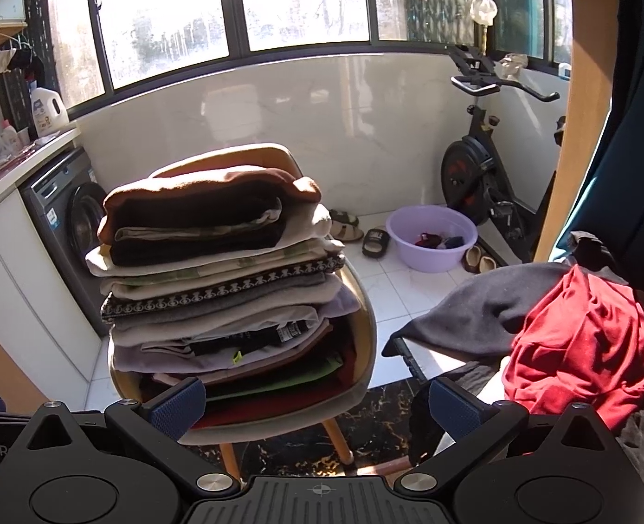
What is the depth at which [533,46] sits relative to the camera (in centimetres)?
147.9

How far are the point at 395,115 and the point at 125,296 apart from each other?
1772 millimetres

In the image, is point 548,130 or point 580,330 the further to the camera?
point 548,130

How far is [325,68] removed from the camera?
1652 millimetres

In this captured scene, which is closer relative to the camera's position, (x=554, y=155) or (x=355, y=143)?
(x=554, y=155)

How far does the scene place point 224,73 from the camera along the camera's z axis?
1.563 metres

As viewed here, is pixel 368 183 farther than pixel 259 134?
Yes

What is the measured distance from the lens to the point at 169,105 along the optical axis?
5.143 feet

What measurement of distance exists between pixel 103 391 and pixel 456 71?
8.067ft

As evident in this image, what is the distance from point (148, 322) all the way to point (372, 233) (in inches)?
57.03

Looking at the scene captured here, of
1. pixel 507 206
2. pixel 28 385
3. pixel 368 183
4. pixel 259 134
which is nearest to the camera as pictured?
pixel 28 385

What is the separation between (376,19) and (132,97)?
1380 millimetres

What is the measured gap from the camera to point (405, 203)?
7.203ft

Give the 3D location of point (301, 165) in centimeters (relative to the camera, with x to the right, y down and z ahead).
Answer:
(-11.6, -55.2, 193.4)

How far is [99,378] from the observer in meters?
1.241

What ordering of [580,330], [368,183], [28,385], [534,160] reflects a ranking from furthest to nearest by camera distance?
[368,183]
[534,160]
[28,385]
[580,330]

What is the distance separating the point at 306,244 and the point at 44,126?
1825 millimetres

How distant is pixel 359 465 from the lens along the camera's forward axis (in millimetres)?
919

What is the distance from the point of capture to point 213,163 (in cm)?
81.8

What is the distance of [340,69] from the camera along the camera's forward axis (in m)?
1.672

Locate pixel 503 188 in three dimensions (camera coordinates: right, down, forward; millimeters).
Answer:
(837, -359, 1443)

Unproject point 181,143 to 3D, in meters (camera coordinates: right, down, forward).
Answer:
(-0.747, -0.652, 1.694)

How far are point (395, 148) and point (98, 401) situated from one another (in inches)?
79.83
